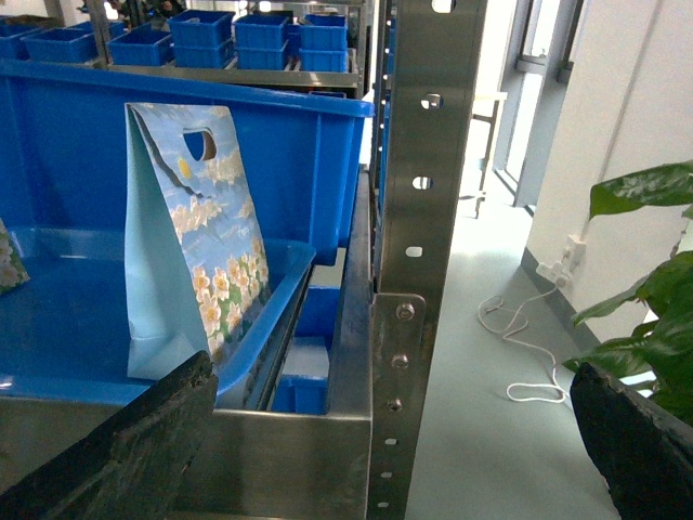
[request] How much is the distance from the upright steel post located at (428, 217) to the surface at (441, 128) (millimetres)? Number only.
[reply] 54
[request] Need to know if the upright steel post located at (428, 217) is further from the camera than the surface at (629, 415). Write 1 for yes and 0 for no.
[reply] 1
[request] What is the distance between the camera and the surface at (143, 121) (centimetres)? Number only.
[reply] 19.4
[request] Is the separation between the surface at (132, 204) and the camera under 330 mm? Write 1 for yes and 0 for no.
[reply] 1
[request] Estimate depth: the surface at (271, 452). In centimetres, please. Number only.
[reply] 20.0
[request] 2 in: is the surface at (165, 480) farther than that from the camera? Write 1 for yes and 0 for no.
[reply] 1
